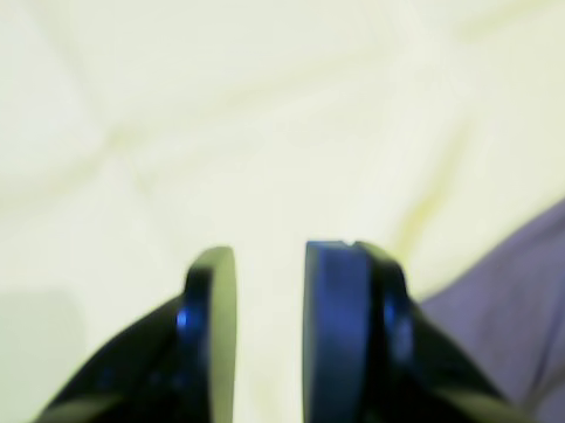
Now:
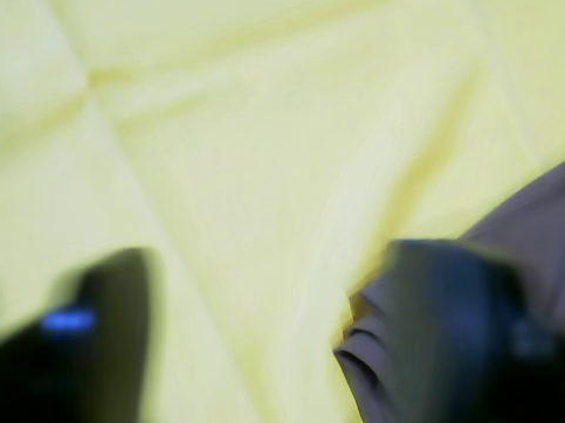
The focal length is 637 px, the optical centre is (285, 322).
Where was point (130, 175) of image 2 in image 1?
[149, 225]
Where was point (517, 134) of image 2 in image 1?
[513, 176]
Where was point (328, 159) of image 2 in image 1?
[333, 204]
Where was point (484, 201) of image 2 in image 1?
[483, 240]
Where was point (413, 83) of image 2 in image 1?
[412, 131]
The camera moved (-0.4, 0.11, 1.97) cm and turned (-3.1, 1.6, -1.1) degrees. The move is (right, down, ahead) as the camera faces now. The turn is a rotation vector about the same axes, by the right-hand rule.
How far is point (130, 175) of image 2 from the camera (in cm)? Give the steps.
In image 1: (149, 225)
Lens distortion: small
Without the rotation = (149, 225) rotated by (3.1, -1.6, 1.1) degrees = (131, 186)
Shift in y = 186 − 175 = 11 px
Pixels from centre = 186 − 322 = -136 px
Depth = (focal length × move down − pixels from centre × move ahead) ÷ shift = (637 × 0.11 − (-136) × 1.97) ÷ 11 = (70.07 − (-267.92)) ÷ 11 = 337.99 ÷ 11 = 30.7 cm
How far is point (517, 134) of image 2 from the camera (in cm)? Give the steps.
In image 1: (513, 176)
Lens distortion: small
Without the rotation = (513, 176) rotated by (3.1, -1.6, 1.1) degrees = (499, 145)
Shift in x = 499 − 517 = -18 px
Pixels from centre = 499 − 285 = 214 px
Depth = (focal length × move right − pixels from centre × move ahead) ÷ shift = (637 × (-0.4) − 214 × 1.97) ÷ (-18) = (-254.8 − 421.58) ÷ (-18) = -676.38 ÷ (-18) = 37.6 cm
